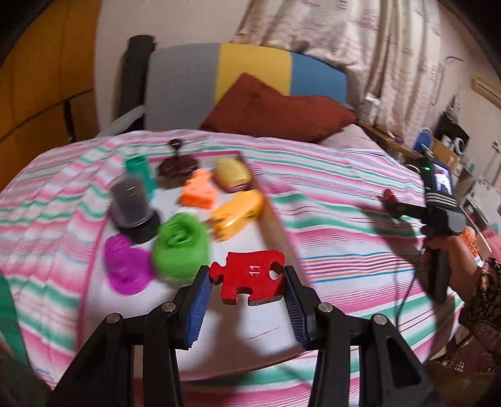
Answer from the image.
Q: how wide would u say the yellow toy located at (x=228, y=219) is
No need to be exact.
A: Close to 3 cm.
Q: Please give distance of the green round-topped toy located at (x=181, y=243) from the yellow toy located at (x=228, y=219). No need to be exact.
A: approx 6 cm
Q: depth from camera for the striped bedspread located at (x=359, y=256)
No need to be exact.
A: 21 cm, roughly.
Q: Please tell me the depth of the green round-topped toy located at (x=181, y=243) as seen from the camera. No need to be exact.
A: The green round-topped toy located at (x=181, y=243) sits about 15 cm away.
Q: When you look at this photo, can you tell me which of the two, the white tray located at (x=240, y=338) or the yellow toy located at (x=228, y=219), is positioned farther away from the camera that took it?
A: The yellow toy is the more distant one.
